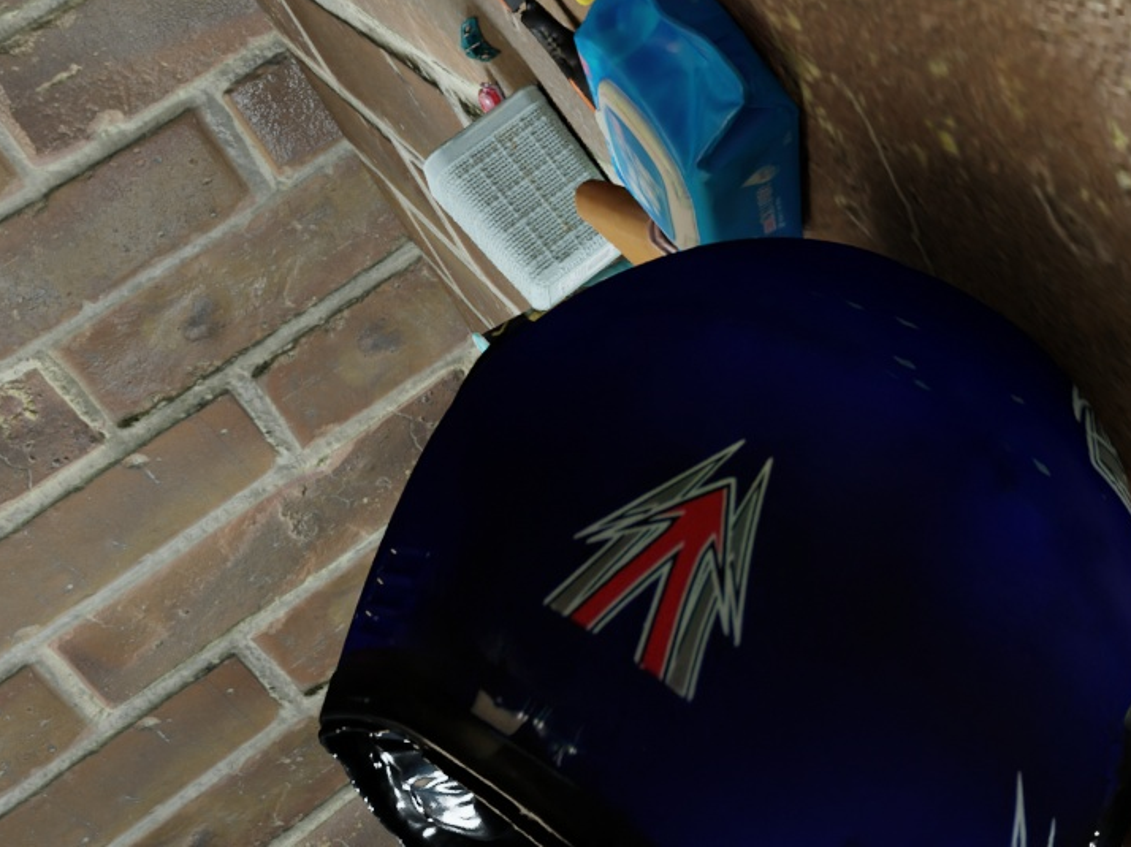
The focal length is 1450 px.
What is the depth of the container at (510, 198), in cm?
93.9
